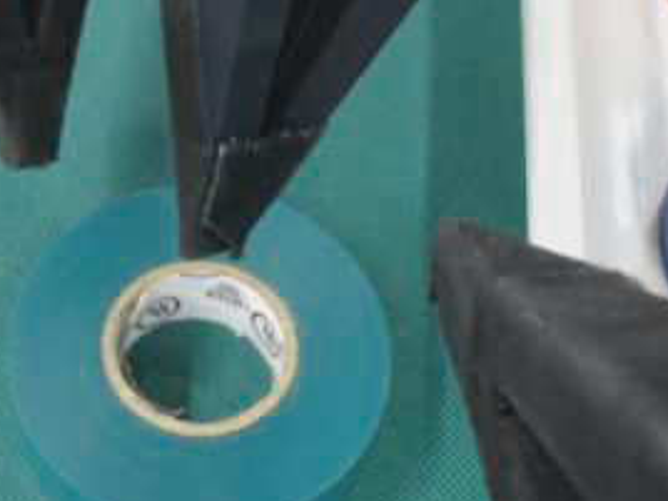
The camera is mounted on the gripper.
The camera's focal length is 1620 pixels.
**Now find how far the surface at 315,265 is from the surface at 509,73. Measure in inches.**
around 3 inches

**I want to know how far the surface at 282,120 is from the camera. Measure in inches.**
around 10 inches

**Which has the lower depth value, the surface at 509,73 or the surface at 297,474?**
the surface at 297,474

